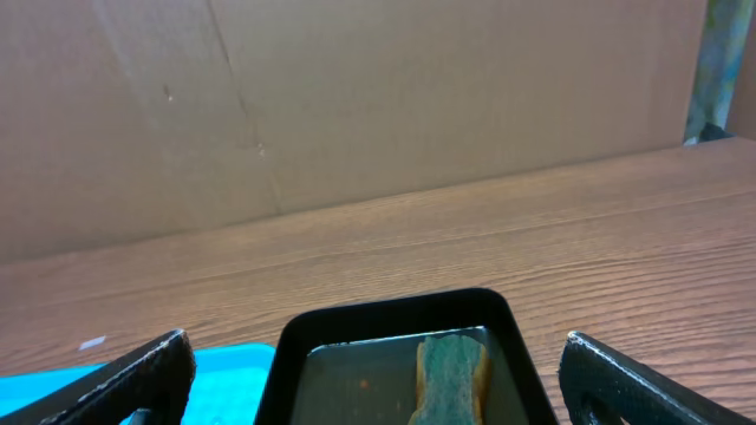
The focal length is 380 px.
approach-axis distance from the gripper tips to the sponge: 5 inches
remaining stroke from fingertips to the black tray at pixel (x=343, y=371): 7 inches
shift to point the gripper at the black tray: Left: 1 inch; down: 7 inches
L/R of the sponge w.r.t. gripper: Right
